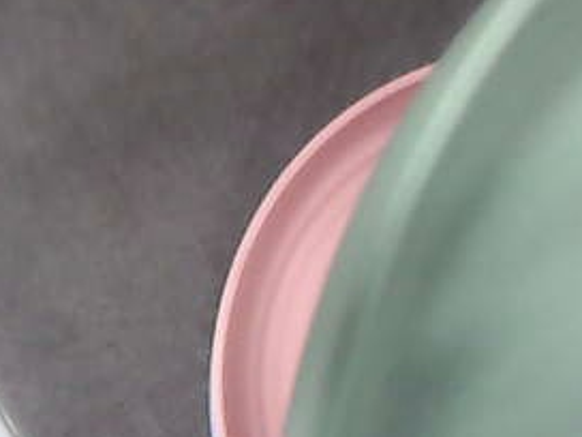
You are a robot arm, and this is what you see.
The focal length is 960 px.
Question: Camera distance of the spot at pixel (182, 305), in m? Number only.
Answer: 0.304

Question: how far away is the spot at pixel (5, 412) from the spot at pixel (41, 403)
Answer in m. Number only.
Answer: 0.011

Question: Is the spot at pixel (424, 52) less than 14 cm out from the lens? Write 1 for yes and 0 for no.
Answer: 0

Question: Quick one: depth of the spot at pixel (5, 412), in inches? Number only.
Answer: 11.4

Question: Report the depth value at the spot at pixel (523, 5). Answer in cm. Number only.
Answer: 10.3

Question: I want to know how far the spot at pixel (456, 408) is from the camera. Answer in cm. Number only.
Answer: 12.5

